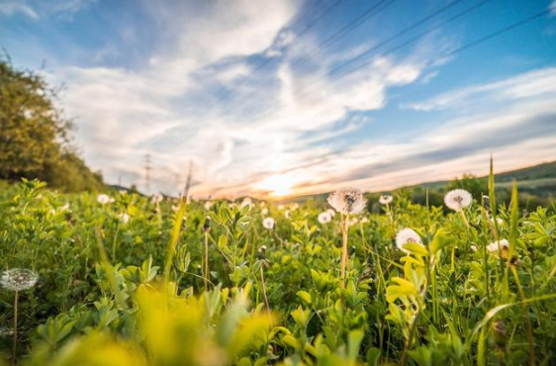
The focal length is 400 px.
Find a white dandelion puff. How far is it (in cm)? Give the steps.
Pixel: (347, 201)
Edges: (327, 199), (366, 203)
Span in pixels = √((366 − 327)² + (203 − 199)²) = 39 px
True span ≈ 4.5 cm
Depth = focal length × true span ÷ span in pixels = 400 × 4.5 ÷ 39 = 46.2 cm
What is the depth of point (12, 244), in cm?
50.4
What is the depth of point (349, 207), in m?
0.46
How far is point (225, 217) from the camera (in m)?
0.36
